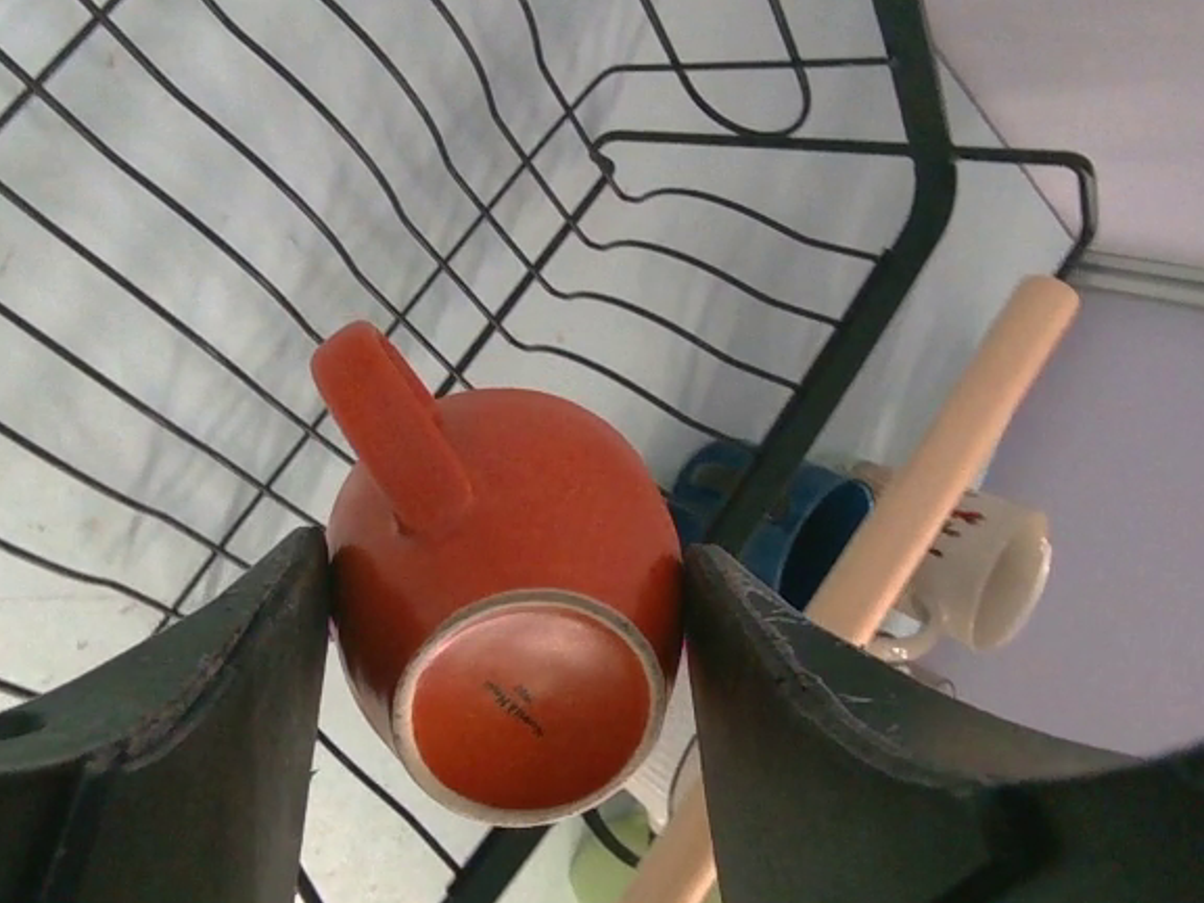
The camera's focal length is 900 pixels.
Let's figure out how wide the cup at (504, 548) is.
5.1 centimetres

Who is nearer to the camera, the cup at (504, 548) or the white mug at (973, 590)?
The cup sits closer.

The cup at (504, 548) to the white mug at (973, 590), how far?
The distance is about 45.9 centimetres.

